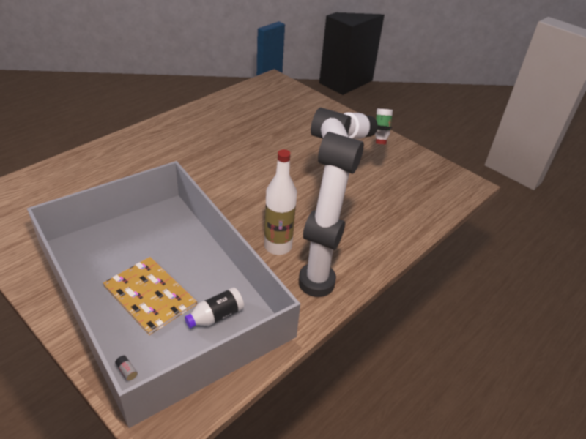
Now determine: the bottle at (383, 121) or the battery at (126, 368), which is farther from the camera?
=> the bottle
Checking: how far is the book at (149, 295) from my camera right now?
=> about 1.27 meters
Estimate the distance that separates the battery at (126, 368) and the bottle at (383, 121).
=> about 0.89 meters
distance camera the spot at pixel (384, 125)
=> about 1.45 meters
